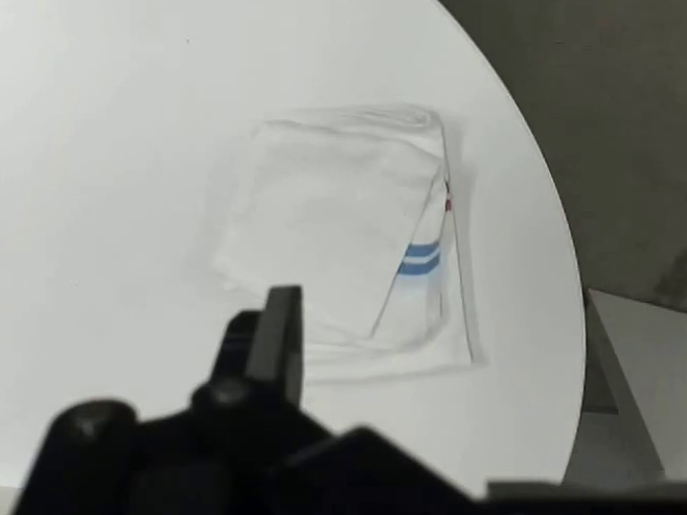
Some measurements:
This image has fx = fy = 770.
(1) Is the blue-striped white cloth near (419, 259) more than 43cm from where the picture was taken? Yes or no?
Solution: yes
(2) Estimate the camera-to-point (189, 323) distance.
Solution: about 70.0cm
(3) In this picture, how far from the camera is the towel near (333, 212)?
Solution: about 62.7cm
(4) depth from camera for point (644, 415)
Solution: about 106.7cm
